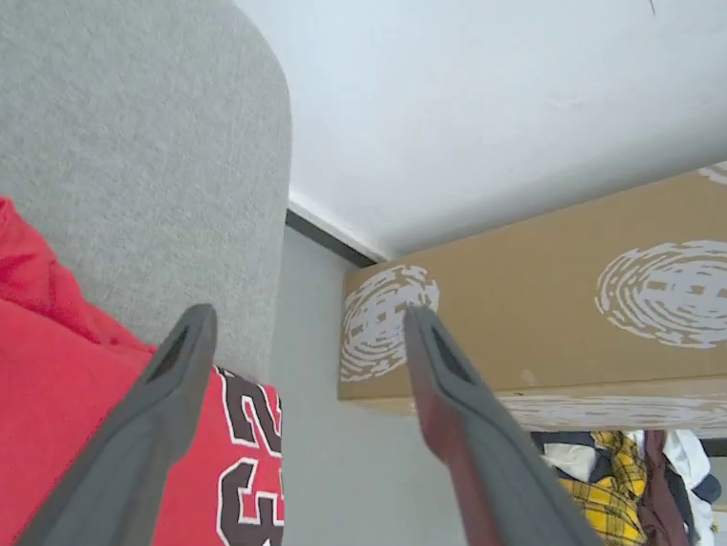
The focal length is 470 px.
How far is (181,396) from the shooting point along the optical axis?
0.267ft

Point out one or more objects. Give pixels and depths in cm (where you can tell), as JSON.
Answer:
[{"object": "floor", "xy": [315, 508]}, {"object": "cardboard box", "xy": [621, 298], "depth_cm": 57.5}]

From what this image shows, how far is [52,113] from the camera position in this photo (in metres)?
0.190

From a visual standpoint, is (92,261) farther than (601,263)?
No

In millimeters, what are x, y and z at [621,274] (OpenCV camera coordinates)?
(299, 2, 582)

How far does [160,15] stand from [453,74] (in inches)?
14.35

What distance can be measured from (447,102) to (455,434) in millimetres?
552

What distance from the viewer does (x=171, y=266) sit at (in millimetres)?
222

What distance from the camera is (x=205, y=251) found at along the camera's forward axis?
241 millimetres

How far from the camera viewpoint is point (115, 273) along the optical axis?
0.647 feet

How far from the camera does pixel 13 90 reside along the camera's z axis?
0.586 feet

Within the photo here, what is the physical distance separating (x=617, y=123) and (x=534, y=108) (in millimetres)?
107

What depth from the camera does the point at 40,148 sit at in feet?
0.597

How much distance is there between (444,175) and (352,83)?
0.216 metres

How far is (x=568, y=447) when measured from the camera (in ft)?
3.156

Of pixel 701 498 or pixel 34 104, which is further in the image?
pixel 701 498

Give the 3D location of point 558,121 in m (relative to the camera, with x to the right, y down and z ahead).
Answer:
(0.237, -0.186, 0.599)

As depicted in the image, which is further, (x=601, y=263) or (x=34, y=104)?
(x=601, y=263)
